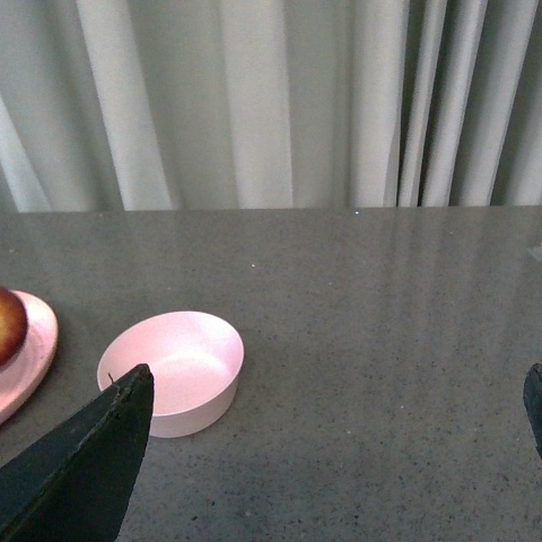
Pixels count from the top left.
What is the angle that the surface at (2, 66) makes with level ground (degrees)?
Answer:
85
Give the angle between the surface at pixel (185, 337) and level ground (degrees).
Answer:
72
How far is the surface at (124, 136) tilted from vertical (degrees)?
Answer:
9
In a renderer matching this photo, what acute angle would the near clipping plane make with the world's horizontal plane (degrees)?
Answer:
58
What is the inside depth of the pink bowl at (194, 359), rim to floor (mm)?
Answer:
39
